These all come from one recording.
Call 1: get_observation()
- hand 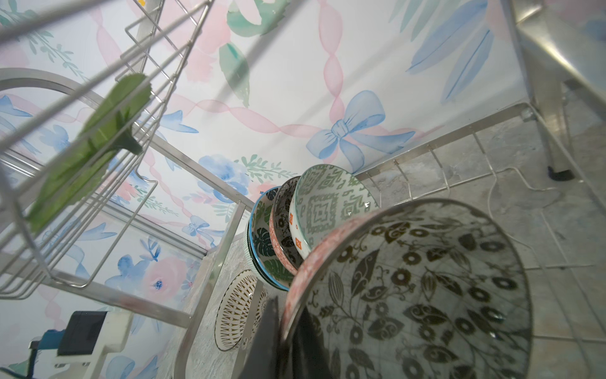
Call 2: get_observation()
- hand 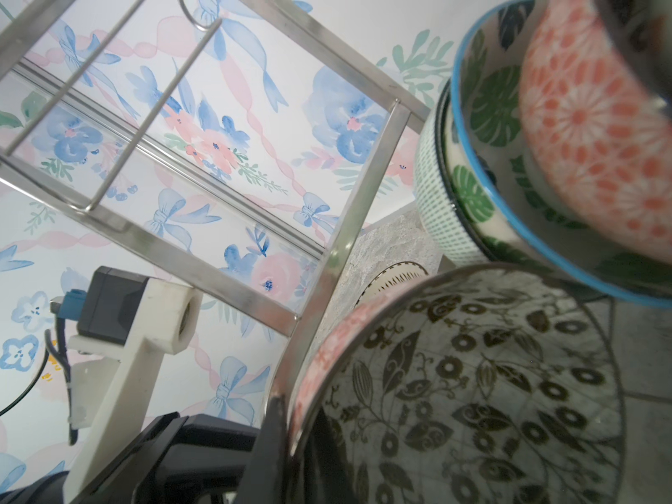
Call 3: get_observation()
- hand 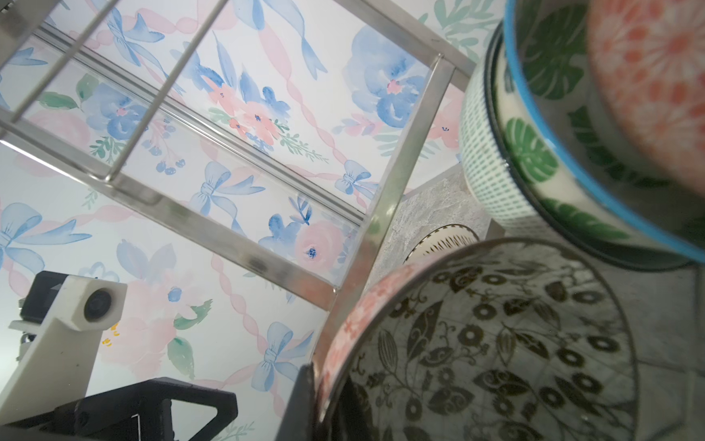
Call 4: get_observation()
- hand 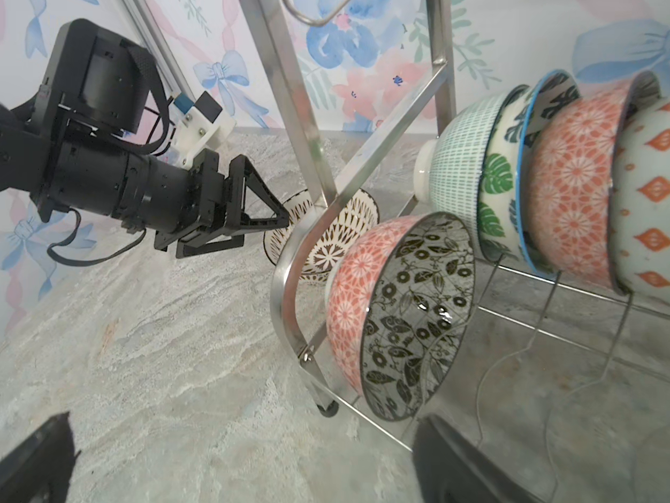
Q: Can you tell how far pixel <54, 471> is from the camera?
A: 2.5 inches
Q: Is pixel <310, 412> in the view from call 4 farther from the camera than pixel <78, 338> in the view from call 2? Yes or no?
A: yes
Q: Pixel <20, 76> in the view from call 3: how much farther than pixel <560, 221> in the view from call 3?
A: 17.3 inches
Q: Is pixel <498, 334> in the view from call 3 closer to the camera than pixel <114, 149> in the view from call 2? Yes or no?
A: yes
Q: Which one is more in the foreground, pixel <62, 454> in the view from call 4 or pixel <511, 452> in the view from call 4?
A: pixel <62, 454> in the view from call 4
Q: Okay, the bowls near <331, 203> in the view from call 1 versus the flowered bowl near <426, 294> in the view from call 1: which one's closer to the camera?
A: the flowered bowl
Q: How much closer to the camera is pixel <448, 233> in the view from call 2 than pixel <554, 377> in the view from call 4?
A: 6.7 inches
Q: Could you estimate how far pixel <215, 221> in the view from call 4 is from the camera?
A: 10.8 inches
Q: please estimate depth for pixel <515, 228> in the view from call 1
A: 7.5 inches
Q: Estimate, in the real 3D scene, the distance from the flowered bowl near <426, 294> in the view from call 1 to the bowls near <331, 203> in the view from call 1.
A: 5.6 inches
